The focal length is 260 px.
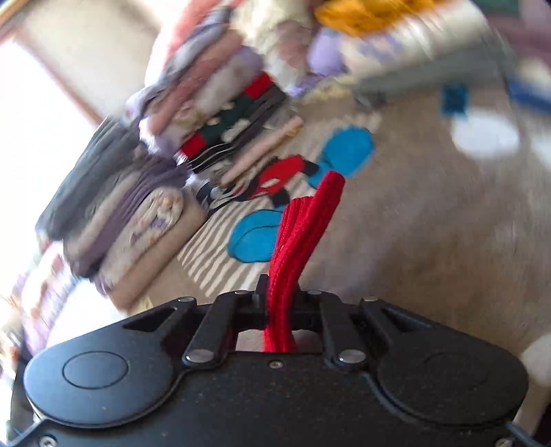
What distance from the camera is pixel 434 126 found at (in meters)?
0.200

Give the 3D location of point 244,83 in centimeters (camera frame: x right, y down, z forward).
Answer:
(-4.6, -19.9, 32.8)

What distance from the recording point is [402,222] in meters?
0.163

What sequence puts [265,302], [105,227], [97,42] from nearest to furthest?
1. [265,302]
2. [105,227]
3. [97,42]

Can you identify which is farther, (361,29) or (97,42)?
(97,42)

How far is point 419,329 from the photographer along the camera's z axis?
0.070 metres

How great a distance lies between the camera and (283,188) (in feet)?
0.965

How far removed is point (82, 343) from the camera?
0.051m

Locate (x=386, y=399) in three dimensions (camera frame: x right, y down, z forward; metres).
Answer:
(0.024, 0.039, 0.042)

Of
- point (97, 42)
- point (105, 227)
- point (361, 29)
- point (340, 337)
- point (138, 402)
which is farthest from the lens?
point (97, 42)

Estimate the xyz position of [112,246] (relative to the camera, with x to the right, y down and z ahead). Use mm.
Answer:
(-269, 41, 359)

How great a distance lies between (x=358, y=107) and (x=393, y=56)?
0.336 ft

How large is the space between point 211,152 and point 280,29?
1.441ft

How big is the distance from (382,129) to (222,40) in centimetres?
24.2

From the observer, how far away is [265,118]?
1.215 feet

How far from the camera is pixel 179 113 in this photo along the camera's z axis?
31.9cm

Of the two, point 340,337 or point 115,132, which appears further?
point 115,132

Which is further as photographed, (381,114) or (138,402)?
(381,114)

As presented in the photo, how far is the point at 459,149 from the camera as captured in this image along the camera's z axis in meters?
0.165

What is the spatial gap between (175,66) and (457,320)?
1.271 ft

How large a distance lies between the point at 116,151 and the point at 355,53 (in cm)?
36.9

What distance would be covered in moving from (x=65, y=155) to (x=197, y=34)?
1.686 m

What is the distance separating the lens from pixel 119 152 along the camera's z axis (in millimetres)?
346
